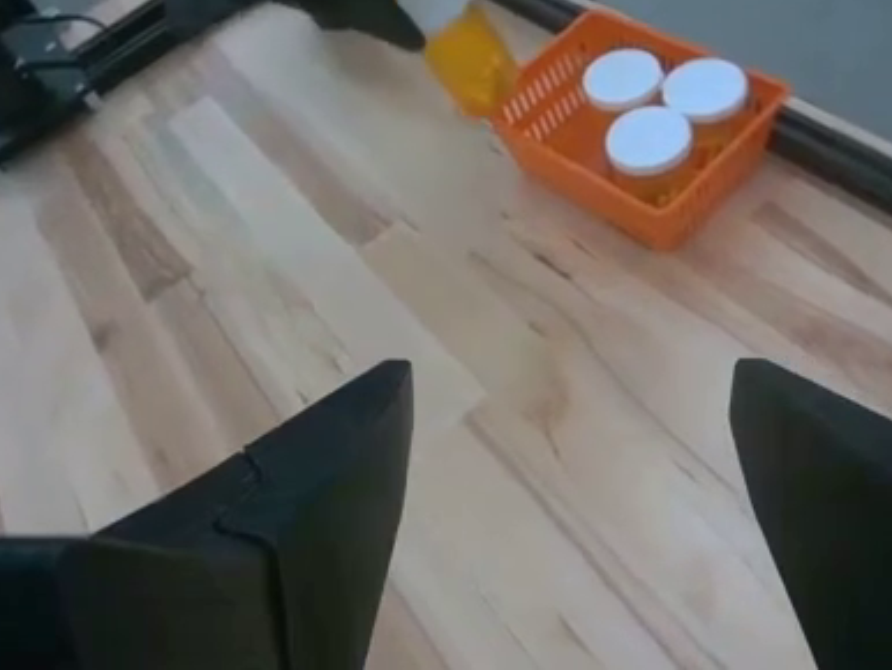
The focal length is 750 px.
the white cap at x=650, y=139, width
(in meters) Tell me briefly.
Width-wise, the white cap at x=650, y=139 comes in at 0.045 m.
